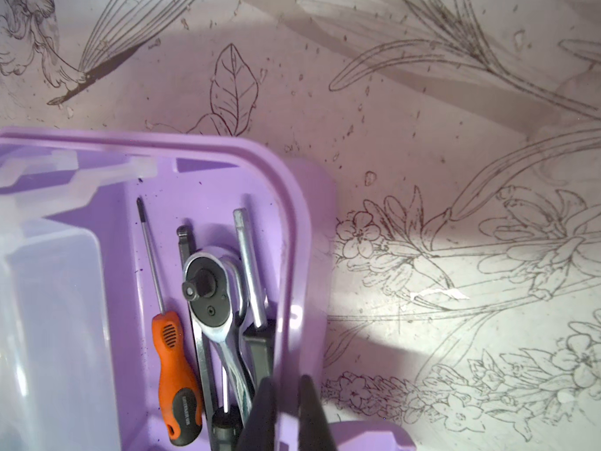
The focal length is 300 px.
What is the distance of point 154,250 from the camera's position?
192 mm

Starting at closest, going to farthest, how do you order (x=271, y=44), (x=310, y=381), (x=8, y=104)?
(x=310, y=381), (x=271, y=44), (x=8, y=104)

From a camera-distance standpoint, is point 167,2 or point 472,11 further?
point 167,2

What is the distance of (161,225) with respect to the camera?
187mm

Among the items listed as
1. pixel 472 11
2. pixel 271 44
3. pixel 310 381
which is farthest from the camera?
pixel 271 44

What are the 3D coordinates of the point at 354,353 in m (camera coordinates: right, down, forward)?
(0.029, 0.065, 0.163)

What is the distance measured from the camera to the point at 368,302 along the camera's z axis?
15.4 centimetres

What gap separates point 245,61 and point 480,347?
17.0 centimetres

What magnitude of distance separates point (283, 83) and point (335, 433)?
0.498 ft

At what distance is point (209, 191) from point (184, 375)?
0.365 feet

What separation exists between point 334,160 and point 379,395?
4.74 inches

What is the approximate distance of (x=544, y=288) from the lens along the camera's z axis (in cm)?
12.8

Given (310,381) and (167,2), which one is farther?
(167,2)

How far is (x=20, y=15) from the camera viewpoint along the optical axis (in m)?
0.194

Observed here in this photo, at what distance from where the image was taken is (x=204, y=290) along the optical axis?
0.154 meters

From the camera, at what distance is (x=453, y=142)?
0.416 ft

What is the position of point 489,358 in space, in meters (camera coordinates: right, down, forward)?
(0.086, 0.057, 0.141)

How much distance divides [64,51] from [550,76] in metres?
0.264

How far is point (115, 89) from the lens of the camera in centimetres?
17.9

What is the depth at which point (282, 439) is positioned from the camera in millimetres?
91

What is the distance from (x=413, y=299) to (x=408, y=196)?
0.047 meters

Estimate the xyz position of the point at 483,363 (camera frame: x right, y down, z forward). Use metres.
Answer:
(0.084, 0.060, 0.142)

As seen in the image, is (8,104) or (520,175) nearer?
(520,175)
